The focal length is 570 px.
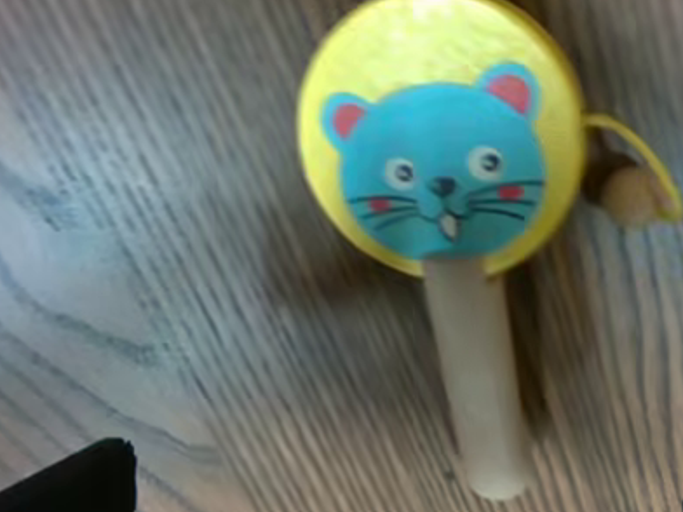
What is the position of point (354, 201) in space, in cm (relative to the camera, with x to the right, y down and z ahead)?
(0.3, -1.0, 10.6)

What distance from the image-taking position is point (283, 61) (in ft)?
0.372

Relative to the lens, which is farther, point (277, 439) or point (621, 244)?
point (277, 439)

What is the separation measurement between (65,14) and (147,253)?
4.9cm

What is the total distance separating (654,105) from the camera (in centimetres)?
10.4

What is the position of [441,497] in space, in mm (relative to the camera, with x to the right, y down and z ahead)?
(26, 62, 142)

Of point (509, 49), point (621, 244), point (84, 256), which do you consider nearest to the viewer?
point (509, 49)

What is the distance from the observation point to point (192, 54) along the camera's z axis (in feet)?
0.380

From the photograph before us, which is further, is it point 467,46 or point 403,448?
point 403,448

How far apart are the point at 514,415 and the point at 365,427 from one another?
0.039m

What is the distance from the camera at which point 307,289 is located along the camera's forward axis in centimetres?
12.8

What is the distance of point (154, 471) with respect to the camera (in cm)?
15.2

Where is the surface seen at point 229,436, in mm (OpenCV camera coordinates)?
(-27, 45, 145)

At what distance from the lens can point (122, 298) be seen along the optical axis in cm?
13.6

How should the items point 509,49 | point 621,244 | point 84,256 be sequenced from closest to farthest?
point 509,49 < point 621,244 < point 84,256

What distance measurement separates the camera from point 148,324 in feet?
0.451

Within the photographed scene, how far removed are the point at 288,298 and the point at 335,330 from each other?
0.013m

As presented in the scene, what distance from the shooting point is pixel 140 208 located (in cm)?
12.8

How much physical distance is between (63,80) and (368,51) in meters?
0.066

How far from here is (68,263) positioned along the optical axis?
0.444 feet

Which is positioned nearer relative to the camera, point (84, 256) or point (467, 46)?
point (467, 46)

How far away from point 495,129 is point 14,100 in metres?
0.098
